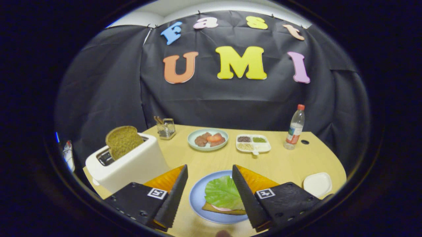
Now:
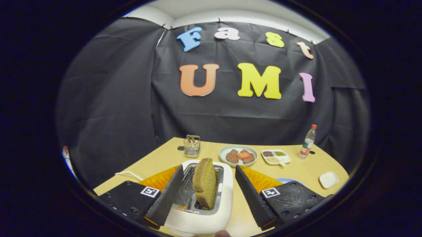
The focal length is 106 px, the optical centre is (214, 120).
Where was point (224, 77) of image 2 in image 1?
[203, 63]
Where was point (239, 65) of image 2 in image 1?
[217, 49]
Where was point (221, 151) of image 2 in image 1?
[192, 134]
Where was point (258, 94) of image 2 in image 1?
[239, 75]
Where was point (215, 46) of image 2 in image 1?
[194, 35]
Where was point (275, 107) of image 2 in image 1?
[260, 88]
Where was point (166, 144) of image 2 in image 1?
[149, 129]
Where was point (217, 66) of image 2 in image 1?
[196, 53]
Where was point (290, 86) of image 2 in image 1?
[277, 65]
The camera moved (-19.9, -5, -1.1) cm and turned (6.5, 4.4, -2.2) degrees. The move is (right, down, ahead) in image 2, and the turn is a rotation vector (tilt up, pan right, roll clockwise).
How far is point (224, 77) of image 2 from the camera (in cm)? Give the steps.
Same point in image 1: (203, 63)
Lens distortion: too large to triangulate
Estimated depth ≈ 74.8 cm
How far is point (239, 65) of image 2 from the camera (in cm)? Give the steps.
Same point in image 1: (217, 49)
Lens distortion: too large to triangulate
Estimated depth ≈ 70.8 cm
